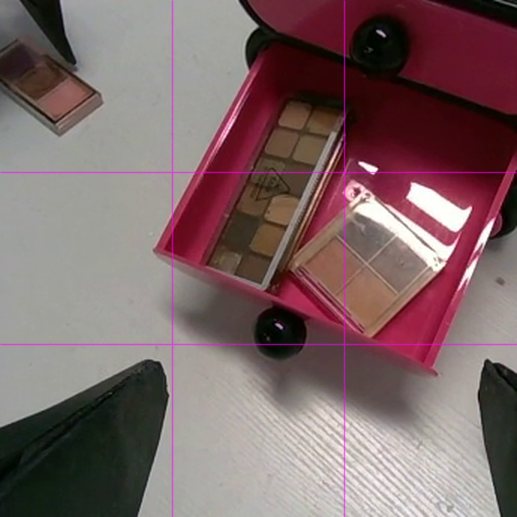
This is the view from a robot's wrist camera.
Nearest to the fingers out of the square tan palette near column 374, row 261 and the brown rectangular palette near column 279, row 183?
The square tan palette — that one's closer.
